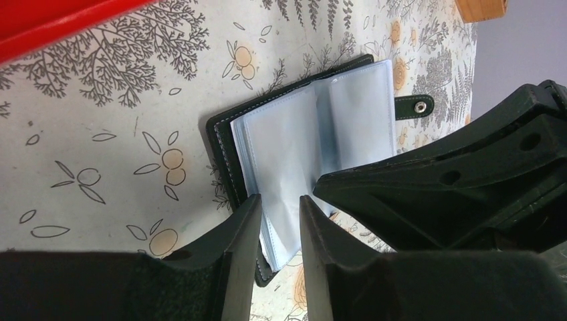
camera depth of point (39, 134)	9 centimetres
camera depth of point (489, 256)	3 centimetres
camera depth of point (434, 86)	36 centimetres
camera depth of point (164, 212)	12 centimetres
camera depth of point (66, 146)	10 centimetres
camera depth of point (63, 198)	10 centimetres
